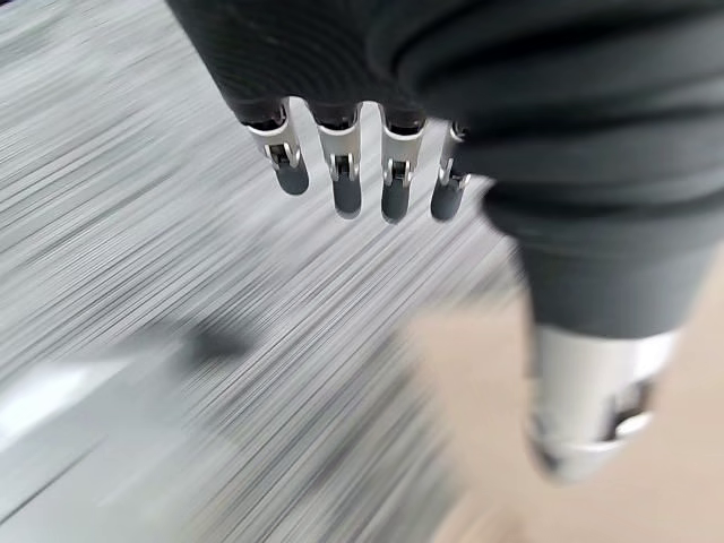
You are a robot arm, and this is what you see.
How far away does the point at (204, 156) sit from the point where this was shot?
57.5 centimetres
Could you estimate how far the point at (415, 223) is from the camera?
74.0 centimetres
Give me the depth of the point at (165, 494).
49.8 centimetres
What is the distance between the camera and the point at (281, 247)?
61.4 centimetres
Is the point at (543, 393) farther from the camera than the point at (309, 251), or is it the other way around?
the point at (309, 251)
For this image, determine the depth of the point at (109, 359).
49.0 centimetres
